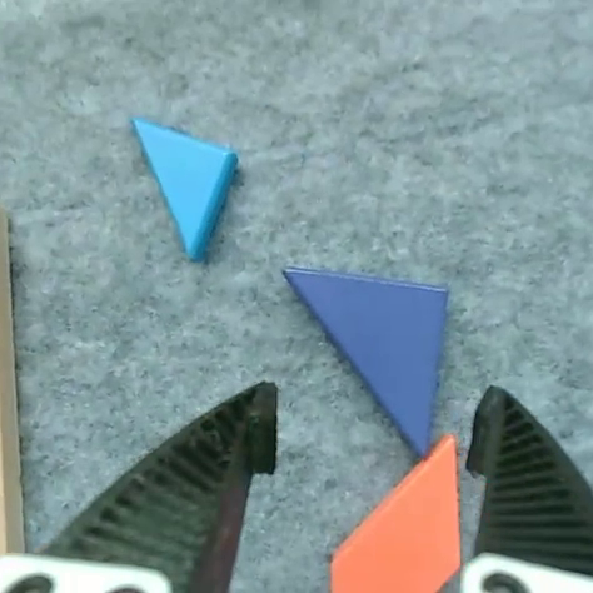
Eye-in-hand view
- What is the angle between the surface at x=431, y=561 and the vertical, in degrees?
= 89
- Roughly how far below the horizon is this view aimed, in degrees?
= 81
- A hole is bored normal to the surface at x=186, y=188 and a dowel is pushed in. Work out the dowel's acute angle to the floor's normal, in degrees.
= 2
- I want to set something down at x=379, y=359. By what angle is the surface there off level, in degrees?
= 2
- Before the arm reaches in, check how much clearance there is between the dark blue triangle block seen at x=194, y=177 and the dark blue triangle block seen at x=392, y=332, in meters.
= 0.025
